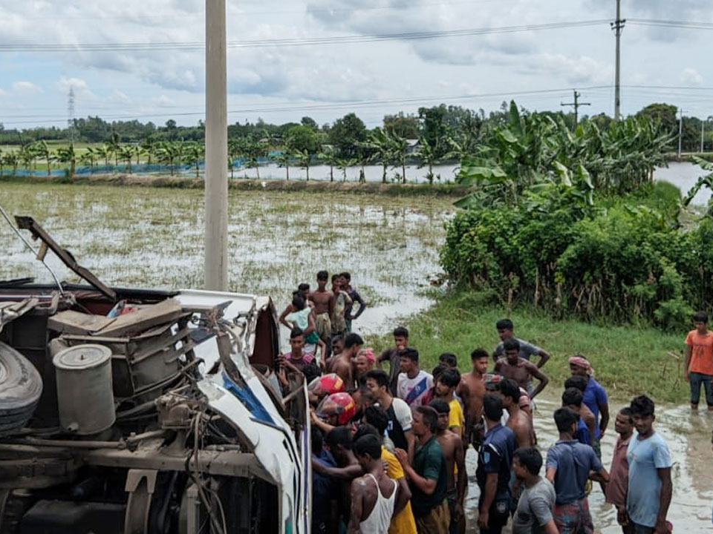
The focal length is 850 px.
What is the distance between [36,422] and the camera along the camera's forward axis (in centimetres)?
410

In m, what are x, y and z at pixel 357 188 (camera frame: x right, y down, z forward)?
(0.06, -4.01, 42.97)

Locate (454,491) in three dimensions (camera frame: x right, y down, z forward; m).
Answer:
(0.67, 1.52, 5.74)

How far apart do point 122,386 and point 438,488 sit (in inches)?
88.0

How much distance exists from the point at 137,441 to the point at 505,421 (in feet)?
10.5

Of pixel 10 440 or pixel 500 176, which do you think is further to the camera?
pixel 500 176

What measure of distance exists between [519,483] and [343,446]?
1.46 meters

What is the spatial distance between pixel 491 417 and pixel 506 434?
157mm

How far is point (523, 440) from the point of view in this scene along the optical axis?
588 cm

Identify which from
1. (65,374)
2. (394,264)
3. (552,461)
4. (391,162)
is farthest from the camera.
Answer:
(391,162)

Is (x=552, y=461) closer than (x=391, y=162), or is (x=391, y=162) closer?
(x=552, y=461)

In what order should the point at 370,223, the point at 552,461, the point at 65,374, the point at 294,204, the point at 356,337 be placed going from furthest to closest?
the point at 294,204 → the point at 370,223 → the point at 356,337 → the point at 552,461 → the point at 65,374

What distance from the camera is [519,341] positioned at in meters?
8.07

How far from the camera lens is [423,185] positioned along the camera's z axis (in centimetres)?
4060

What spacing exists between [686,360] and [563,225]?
15.5 ft

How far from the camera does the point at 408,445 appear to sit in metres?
5.83

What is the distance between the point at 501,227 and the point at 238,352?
34.6ft

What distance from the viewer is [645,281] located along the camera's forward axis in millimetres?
13176

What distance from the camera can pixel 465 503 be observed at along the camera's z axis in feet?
22.9

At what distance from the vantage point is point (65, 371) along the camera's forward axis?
12.3 feet

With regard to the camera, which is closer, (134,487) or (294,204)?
(134,487)

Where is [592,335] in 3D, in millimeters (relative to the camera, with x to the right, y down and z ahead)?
(3441, 1002, 12384)

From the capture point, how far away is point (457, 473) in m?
5.76
